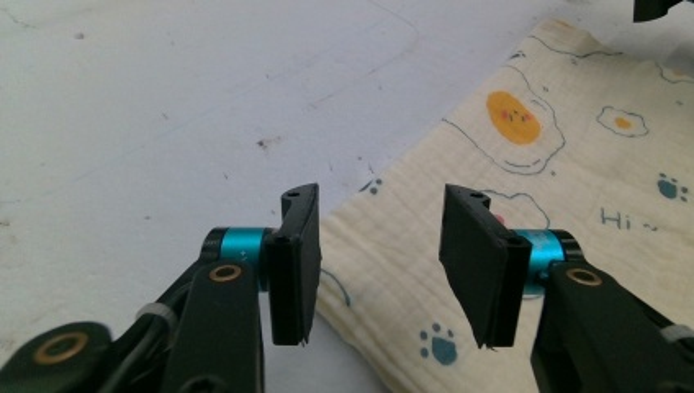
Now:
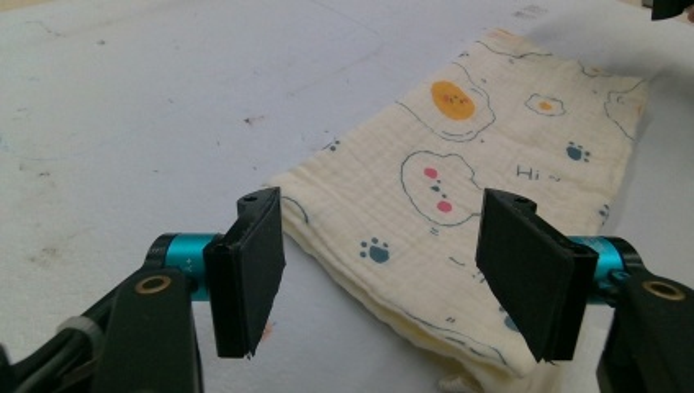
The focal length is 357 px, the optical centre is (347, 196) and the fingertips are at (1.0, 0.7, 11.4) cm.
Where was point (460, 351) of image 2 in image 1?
out of view
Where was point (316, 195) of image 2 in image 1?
[358, 263]
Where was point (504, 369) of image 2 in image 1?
out of view
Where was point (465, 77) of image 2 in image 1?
[524, 85]
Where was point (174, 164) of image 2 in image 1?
[170, 207]
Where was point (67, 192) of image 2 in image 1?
[32, 250]
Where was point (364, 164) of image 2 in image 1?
[414, 212]
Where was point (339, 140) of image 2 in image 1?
[381, 177]
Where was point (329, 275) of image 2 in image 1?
[378, 377]
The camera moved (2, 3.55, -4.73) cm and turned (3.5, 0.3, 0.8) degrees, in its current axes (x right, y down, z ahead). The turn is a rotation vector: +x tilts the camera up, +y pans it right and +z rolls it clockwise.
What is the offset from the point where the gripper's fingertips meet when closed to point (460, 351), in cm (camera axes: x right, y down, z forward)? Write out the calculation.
Same point in image 1: out of view, so can't triangulate
Depth: about 14.2 cm
Right of the camera = (x - centre x) * depth / focal length = (460 - 347) * 14.2 / 357 = 4.5 cm
Down from the camera = (y - centre y) * depth / focal length = (351 - 196) * 14.2 / 357 = 6.2 cm
Offset = (right, down, depth) - fingertips = (4.5, 6.2, 14.2) - (1.0, 0.7, 11.4) = (3.5, 5.5, 2.8) cm
Is that point where the fingertips would close? no
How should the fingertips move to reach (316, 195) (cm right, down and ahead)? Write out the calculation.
Same point in image 1: (358, 263)
Lens distortion: small
Corrected for the turn = (358, 263) rotated by (-3.5, -0.3, -0.8) degrees = (357, 286)
Parallax in y = 286 - 195 = 91 px
Pixels from centre = 286 - 196 = 90 px
Depth = (focal length * move down - pixels from centre * move ahead) / parallax = (357 * 3.55 - 90 * (-4.73)) / 91 = (1267.35 - (-425.7)) / 91 = 1693.05 / 91 = 18.6 cm
Right of the camera = (x - centre x) * depth / focal length = (316 - 347) * 18.6 / 357 = -1.6 cm
Down from the camera = (y - centre y) * depth / focal length = (195 - 196) * 18.6 / 357 = -0.1 cm
Offset = (right, down, depth) - fingertips = (-1.6, -0.1, 18.6) - (1.0, 0.7, 11.4) = (-2.6, -0.8, 7.2) cm
Is that point where the fingertips would close? no
